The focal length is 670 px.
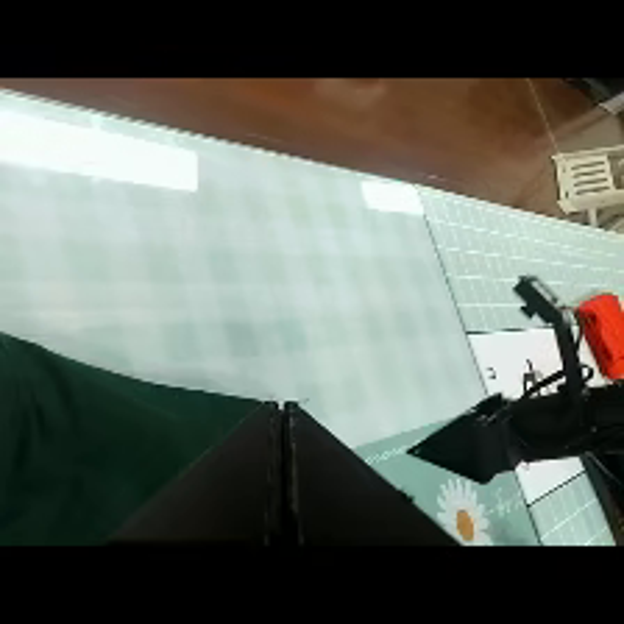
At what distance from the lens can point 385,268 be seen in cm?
91.1

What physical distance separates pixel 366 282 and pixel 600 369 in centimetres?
77.0

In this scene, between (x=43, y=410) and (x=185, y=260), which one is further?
(x=185, y=260)

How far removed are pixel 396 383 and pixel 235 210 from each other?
0.961 ft

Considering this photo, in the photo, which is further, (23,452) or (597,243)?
(597,243)

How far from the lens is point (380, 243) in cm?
92.4

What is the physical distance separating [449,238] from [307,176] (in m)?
0.334

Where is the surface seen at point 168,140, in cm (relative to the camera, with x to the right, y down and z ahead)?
(-12.7, -18.9, 69.5)

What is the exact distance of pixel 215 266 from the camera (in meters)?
0.676

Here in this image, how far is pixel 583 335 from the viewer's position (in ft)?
4.589

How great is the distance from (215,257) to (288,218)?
14.6 centimetres

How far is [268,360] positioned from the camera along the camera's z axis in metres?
0.681

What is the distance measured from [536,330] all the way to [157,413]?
86.5 centimetres

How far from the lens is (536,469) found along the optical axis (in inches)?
39.78

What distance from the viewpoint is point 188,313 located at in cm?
62.7

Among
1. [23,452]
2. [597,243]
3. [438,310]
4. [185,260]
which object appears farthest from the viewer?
[597,243]

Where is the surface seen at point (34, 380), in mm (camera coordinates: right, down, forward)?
(-182, 41, 476)

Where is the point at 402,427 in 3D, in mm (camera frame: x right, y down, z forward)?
(134, 126, 804)

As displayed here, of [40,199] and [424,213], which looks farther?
[424,213]

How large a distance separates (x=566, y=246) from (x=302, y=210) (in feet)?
2.966

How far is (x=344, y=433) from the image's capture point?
0.723 metres

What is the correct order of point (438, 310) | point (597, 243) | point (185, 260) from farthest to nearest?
point (597, 243) > point (438, 310) > point (185, 260)

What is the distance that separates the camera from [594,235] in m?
1.684
